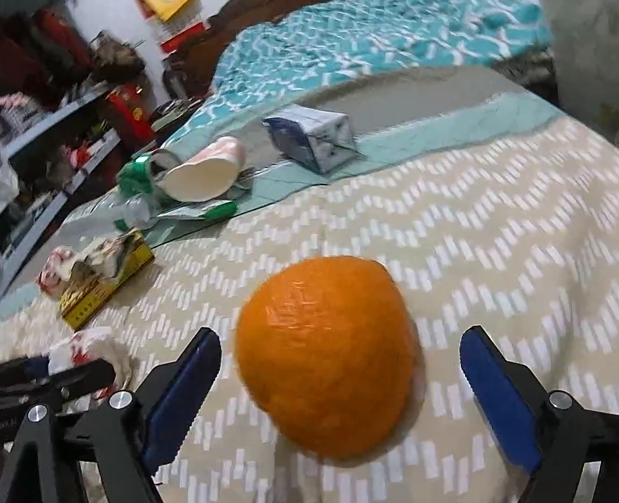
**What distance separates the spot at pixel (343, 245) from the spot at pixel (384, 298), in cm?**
9.0 centimetres.

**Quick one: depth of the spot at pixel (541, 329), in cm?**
11.3 centimetres.

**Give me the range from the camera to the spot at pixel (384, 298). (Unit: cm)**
11.8 centimetres.

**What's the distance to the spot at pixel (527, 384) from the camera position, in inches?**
2.7 inches.

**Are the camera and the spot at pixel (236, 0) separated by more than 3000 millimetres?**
No.

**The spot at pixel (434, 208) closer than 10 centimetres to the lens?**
No.

